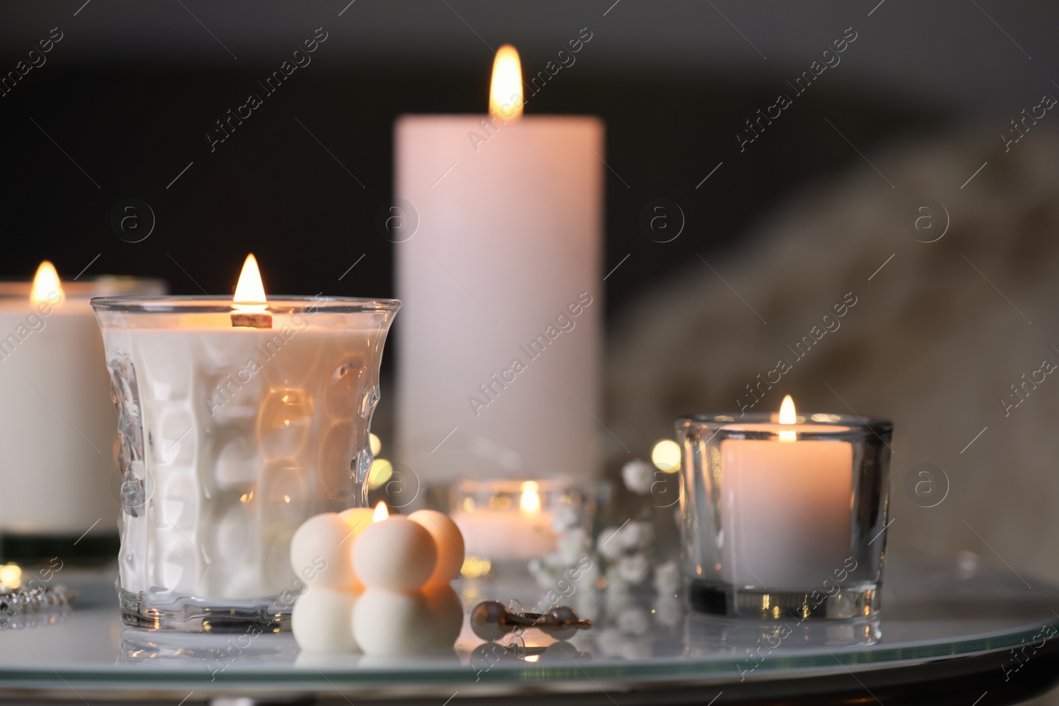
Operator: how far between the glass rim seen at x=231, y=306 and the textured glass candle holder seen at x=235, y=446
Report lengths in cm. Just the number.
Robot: 3.5
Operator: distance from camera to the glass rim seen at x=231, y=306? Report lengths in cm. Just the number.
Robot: 44.3
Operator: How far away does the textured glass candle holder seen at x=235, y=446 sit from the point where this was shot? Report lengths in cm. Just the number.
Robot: 44.9
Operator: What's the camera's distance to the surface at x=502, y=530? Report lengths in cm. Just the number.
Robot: 57.1
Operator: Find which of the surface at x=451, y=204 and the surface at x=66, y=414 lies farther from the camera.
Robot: surface at x=451, y=204
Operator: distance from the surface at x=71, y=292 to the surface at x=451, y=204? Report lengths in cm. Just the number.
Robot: 13.8
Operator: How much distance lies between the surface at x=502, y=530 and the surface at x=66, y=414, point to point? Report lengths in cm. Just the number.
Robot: 13.9
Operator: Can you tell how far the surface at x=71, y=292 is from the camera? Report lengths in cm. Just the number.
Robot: 56.4
